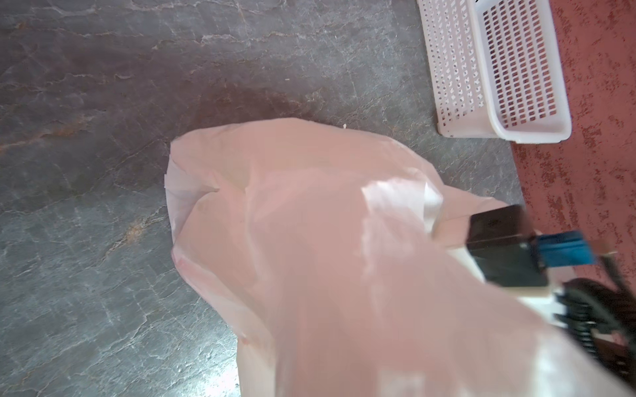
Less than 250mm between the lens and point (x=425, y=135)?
nope

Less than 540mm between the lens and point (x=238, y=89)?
yep

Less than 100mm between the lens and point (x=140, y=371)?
nope

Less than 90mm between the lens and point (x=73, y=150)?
nope

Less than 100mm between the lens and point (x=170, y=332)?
nope

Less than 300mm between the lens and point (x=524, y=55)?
nope

